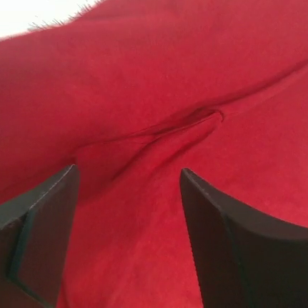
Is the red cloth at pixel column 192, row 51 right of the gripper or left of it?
right
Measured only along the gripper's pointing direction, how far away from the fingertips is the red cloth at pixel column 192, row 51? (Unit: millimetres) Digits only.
86
